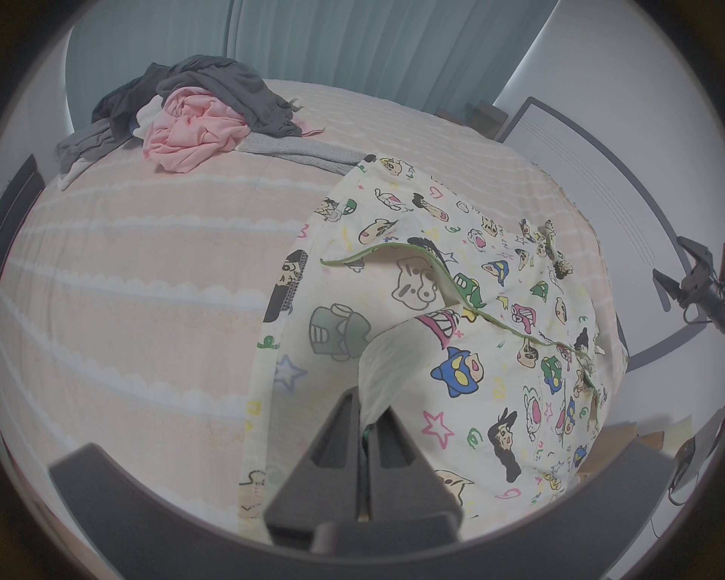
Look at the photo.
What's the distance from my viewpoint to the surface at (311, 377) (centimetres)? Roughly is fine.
The surface at (311, 377) sits 12 centimetres from the camera.
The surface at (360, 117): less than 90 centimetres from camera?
Yes.
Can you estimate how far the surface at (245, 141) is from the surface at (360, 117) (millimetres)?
distance from the surface at (360, 117) to the surface at (245, 141) is roughly 374 millimetres
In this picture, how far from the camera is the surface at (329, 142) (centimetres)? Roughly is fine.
The surface at (329, 142) lies at roughly 30 centimetres from the camera.
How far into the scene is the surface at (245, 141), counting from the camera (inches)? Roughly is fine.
The surface at (245, 141) sits 9 inches from the camera.
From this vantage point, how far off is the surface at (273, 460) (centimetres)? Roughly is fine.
The camera is separated from the surface at (273, 460) by 9 centimetres.
